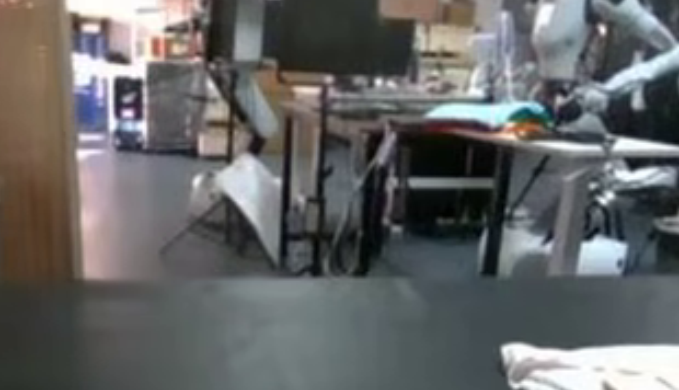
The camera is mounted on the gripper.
Can you see whether the spot at [110, 187] or the spot at [386, 106] is farther from the camera?
Answer:
The spot at [110, 187]
Figure out whether the spot at [154, 84] or the spot at [675, 239] is nearer the camera.
Answer:
The spot at [675, 239]
Which of the spot at [544, 14] and the spot at [421, 244] is at the front, depth-wise?
Answer:
The spot at [544, 14]
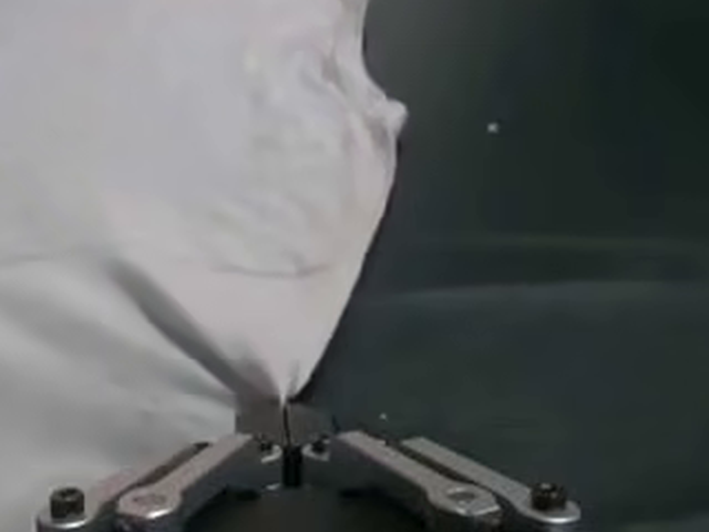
Can you see whether the shirt near [23, 160] or the spot at [313, 27] is farther from the camera?
Answer:
The spot at [313, 27]
Figure out whether the spot at [189, 120] or the spot at [450, 284] is nearer the camera.
Answer:
The spot at [450, 284]
Which of the spot at [202, 16] and the spot at [191, 333] is at the front, depth-wise?
Answer:
The spot at [191, 333]
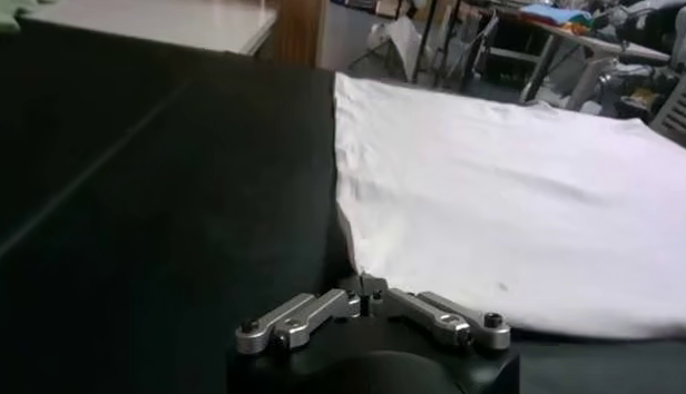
Can you see whether the white cloth near [501, 202] or the spot at [244, 229] is farther from the camera?
Answer:
The white cloth near [501, 202]
Figure out whether the spot at [96, 82] or the spot at [561, 226] is nearer the camera.
Answer:
The spot at [561, 226]
Which of the spot at [682, 100] and the spot at [110, 258] is at the front, depth-wise?
Answer:
The spot at [110, 258]
